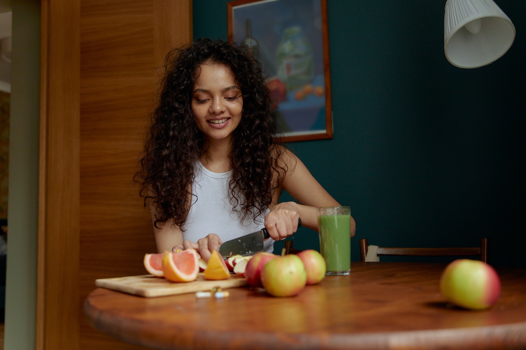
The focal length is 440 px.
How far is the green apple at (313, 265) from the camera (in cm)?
92.1
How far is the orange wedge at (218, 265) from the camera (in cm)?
97.7
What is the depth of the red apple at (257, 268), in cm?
89.5
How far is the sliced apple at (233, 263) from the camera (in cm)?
112.8
